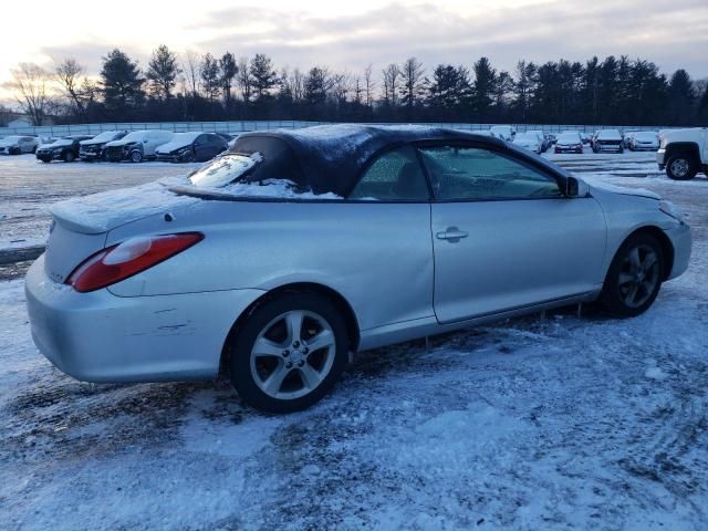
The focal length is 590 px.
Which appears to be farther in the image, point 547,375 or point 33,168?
point 33,168

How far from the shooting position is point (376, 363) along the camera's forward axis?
3852mm

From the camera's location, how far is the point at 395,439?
288 centimetres

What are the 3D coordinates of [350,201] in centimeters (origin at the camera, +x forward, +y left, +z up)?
(328, 2, 36)

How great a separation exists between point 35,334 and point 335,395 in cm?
162

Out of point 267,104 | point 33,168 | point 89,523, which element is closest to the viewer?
point 89,523

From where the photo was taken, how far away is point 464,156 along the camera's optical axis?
3.84 meters

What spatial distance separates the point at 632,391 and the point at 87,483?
2861 mm

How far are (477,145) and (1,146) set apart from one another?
143 feet

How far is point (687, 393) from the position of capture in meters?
3.29

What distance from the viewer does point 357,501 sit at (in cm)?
243

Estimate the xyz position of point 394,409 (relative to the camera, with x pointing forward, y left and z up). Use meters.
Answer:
(3.18, -0.22, -0.78)

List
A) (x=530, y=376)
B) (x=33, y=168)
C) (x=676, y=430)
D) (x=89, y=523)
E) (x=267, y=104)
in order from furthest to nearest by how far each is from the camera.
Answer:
1. (x=267, y=104)
2. (x=33, y=168)
3. (x=530, y=376)
4. (x=676, y=430)
5. (x=89, y=523)

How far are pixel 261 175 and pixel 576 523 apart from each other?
232 cm

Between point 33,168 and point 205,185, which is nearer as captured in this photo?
point 205,185

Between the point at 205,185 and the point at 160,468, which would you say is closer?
the point at 160,468

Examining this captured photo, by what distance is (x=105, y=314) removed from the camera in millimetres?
2652

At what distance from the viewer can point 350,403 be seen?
10.7ft

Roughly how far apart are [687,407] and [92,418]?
320cm

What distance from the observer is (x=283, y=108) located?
69.4m

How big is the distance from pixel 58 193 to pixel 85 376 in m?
13.8

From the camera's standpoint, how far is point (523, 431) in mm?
2918

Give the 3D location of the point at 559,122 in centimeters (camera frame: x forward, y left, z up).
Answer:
(7444, -2609, 1821)
